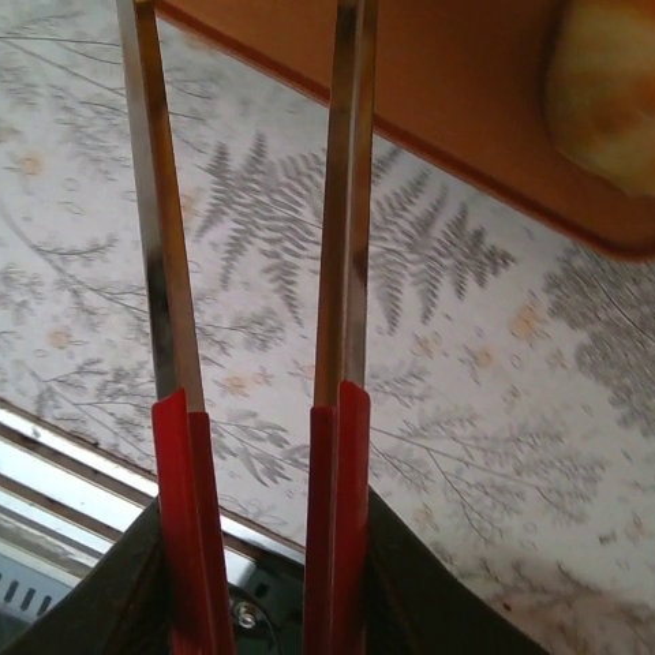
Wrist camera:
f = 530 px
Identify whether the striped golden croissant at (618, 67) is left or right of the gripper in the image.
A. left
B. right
B. right
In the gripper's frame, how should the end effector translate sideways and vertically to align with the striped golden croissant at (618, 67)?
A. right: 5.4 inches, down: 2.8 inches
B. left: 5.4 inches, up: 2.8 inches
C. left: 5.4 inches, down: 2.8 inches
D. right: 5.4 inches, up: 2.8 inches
D. right: 5.4 inches, up: 2.8 inches
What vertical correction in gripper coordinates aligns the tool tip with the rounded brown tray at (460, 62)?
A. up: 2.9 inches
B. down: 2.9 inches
A. up: 2.9 inches
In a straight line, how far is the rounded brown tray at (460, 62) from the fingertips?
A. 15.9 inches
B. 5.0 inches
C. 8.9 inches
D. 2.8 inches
C. 8.9 inches
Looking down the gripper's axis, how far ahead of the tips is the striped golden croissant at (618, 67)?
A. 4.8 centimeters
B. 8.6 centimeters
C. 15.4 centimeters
C. 15.4 centimeters
